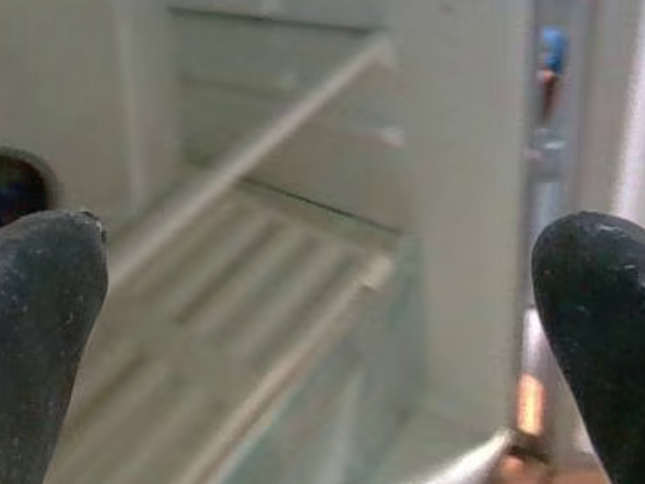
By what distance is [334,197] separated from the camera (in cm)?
59.2

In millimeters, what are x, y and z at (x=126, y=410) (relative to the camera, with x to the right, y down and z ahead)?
(-134, 115, 470)

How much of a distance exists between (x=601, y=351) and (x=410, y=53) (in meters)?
0.390

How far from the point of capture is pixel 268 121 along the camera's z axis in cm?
39.7

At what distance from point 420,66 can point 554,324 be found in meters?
0.378

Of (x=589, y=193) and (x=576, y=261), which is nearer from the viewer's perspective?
(x=576, y=261)

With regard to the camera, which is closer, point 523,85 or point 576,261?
point 576,261

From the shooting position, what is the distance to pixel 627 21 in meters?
0.359

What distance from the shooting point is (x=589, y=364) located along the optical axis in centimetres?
9.0

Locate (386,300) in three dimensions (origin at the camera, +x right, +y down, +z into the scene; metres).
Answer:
(0.052, 0.047, 0.571)

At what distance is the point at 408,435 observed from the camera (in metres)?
0.716

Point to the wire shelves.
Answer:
(239, 312)

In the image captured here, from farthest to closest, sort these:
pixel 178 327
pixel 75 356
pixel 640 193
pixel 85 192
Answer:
1. pixel 178 327
2. pixel 640 193
3. pixel 85 192
4. pixel 75 356

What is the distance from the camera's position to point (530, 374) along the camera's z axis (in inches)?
24.61

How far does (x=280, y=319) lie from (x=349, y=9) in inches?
8.83

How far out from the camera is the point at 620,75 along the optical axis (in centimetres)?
38.1

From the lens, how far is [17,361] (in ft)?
0.231

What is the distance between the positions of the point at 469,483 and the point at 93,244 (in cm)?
64.9
